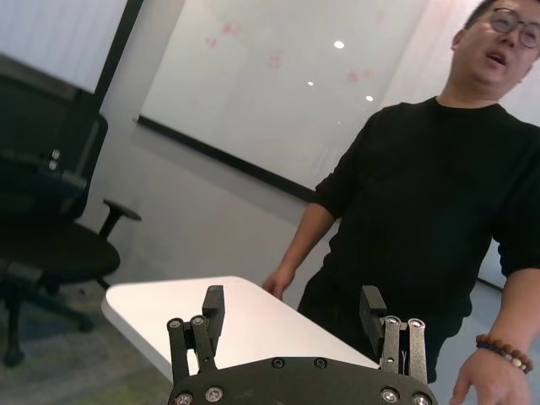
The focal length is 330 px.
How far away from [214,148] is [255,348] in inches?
54.33

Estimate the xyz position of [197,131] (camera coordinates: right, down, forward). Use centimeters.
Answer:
(-39.7, -40.2, 182.9)

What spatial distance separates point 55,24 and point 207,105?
1.016 meters

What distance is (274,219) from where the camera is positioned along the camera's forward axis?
1.521 meters

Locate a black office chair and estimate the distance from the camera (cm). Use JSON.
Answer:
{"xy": [51, 237], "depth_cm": 133.6}

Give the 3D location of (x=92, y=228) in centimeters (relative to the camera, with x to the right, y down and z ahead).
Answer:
(-117.9, 15.8, 219.6)

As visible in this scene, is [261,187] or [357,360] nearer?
[357,360]

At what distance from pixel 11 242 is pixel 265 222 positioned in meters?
0.973

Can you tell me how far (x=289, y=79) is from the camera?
158.0 centimetres

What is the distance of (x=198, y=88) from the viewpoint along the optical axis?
1.866 meters

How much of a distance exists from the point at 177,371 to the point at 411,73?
1.431 metres

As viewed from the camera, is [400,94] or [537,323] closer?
[537,323]

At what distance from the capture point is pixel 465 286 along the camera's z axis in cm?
71.2

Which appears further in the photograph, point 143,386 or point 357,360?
point 143,386

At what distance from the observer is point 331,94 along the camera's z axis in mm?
1467

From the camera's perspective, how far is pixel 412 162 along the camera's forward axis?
2.495 ft

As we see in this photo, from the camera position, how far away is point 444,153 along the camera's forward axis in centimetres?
72.6

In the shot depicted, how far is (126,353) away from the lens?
1.548m
